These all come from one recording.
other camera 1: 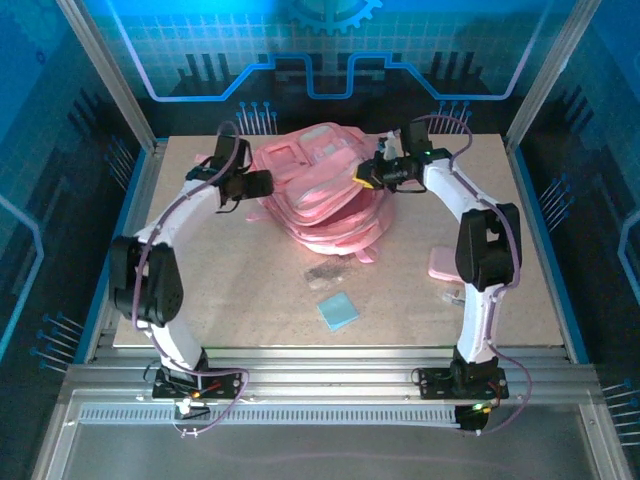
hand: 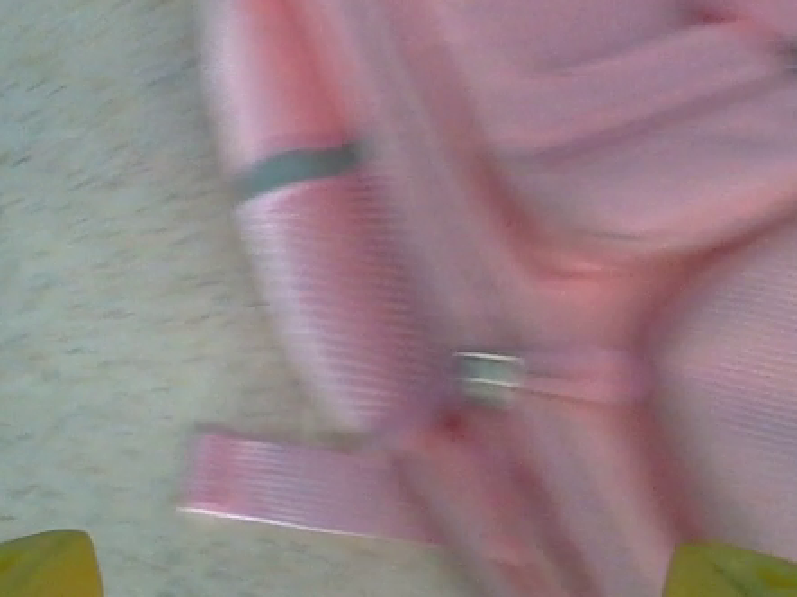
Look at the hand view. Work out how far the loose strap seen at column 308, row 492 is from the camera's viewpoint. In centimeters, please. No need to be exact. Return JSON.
{"value_cm": 23}
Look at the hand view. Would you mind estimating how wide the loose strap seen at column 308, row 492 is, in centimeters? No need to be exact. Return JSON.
{"value_cm": 3}
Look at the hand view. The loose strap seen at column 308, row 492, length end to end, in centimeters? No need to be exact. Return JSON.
{"value_cm": 7}
